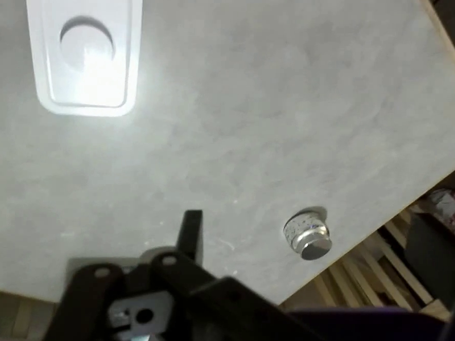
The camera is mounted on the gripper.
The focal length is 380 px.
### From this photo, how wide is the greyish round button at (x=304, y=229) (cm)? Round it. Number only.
8

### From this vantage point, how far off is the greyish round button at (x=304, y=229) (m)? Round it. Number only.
0.70

